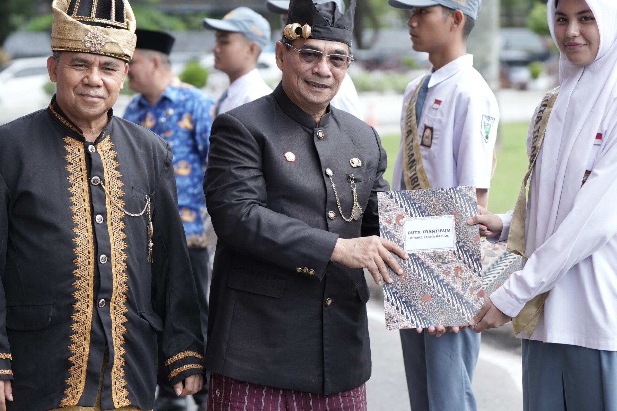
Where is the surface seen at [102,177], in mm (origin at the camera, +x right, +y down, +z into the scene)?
(-675, -92, 3116)

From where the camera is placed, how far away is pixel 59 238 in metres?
3.02

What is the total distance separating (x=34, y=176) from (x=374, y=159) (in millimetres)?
1164

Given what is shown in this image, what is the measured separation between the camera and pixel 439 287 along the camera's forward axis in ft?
10.5

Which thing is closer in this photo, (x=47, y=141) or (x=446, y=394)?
(x=47, y=141)

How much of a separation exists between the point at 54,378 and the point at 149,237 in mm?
553

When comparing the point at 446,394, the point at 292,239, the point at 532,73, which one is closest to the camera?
the point at 292,239

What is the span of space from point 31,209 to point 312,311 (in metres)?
0.97

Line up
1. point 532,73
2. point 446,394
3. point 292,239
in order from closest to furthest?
point 292,239, point 446,394, point 532,73

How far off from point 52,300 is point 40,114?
63 cm

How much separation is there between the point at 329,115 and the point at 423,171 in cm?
103

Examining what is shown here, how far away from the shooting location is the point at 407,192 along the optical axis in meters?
3.15

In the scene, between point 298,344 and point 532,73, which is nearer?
point 298,344

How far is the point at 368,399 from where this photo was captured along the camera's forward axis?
6.04m

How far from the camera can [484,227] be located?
362cm

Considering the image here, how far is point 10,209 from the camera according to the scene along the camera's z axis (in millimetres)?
3010

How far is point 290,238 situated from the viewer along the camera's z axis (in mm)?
3008

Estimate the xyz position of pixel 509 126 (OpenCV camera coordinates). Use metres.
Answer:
(4.99, -1.97, 23.66)

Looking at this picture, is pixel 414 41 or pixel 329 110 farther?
pixel 414 41

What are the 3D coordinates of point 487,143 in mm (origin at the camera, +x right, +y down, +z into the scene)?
(786, -272, 4173)

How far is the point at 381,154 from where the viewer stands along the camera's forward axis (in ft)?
11.4

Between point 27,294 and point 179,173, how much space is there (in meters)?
2.63

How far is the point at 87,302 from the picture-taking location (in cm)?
305
